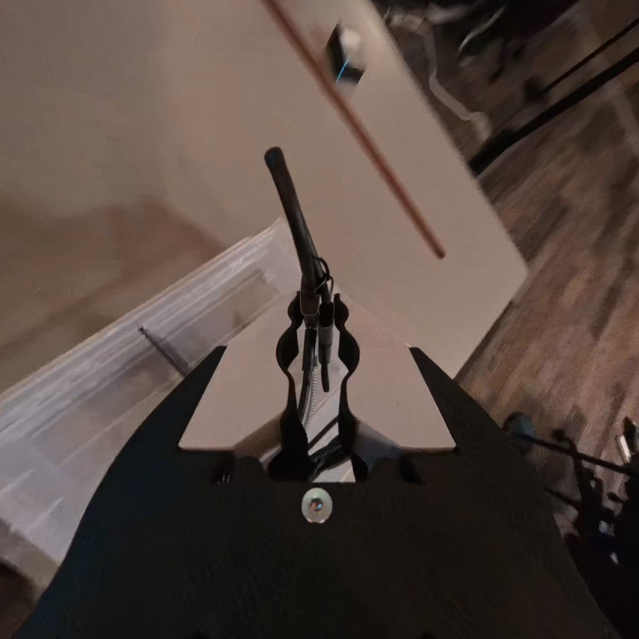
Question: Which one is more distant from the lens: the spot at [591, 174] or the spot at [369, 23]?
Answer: the spot at [591, 174]

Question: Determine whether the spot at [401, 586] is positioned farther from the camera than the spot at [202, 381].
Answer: no

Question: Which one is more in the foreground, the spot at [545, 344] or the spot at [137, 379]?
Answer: the spot at [137, 379]

